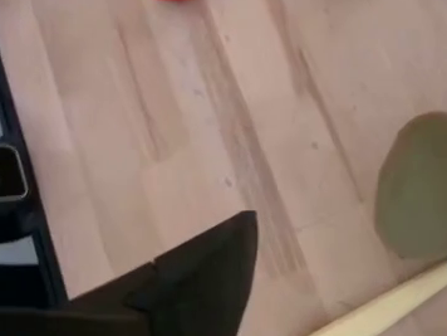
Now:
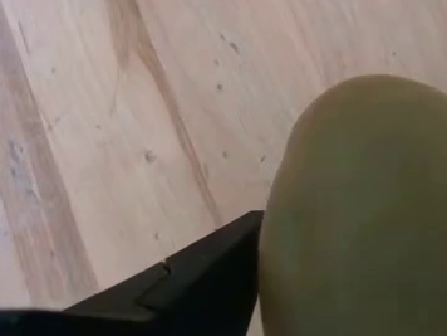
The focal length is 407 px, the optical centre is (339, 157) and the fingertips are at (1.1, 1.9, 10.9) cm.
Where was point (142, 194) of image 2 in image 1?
[311, 166]
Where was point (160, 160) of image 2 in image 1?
[321, 147]
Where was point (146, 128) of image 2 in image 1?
[312, 130]
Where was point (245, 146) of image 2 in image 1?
[369, 140]
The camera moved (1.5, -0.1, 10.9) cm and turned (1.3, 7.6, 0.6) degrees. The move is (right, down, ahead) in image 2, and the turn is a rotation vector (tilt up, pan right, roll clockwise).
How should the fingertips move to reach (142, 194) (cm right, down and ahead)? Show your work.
In image 1: (311, 166)
Lens distortion: small
Corrected for the turn = (311, 166) rotated by (-1.3, -7.6, -0.6) degrees = (256, 176)
Parallax in x = 256 − 142 = 114 px
Pixels from centre = 256 − 339 = -83 px
Depth = (focal length × move right − pixels from centre × move ahead) / parallax = (407 × 1.5 − (-83) × 10.9) / 114 = (610.5 − (-904.7)) / 114 = 1515.2 / 114 = 13.3 cm
Right of the camera = (x − centre x) × depth / focal length = (142 − 339) × 13.3 / 407 = -6.4 cm
Down from the camera = (y − centre y) × depth / focal length = (194 − 157) × 13.3 / 407 = 1.2 cm
Offset = (right, down, depth) − fingertips = (-6.4, 1.2, 13.3) − (1.1, 1.9, 10.9) = (-7.5, -0.7, 2.4) cm
Between the fingers? no
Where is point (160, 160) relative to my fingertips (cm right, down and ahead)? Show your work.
In image 1: (321, 147)
Lens distortion: small
Corrected for the turn = (321, 147) rotated by (-1.3, -7.6, -0.6) degrees = (266, 157)
Parallax in x = 266 − 160 = 106 px
Pixels from centre = 266 − 339 = -73 px
Depth = (focal length × move right − pixels from centre × move ahead) / parallax = (407 × 1.5 − (-73) × 10.9) / 106 = (610.5 − (-795.7)) / 106 = 1406.2 / 106 = 13.3 cm
Right of the camera = (x − centre x) × depth / focal length = (160 − 339) × 13.3 / 407 = -5.8 cm
Down from the camera = (y − centre y) × depth / focal length = (160 − 157) × 13.3 / 407 = 0.1 cm
Offset = (right, down, depth) − fingertips = (-5.8, 0.1, 13.3) − (1.1, 1.9, 10.9) = (-6.9, -1.8, 2.4) cm
Between the fingers? no
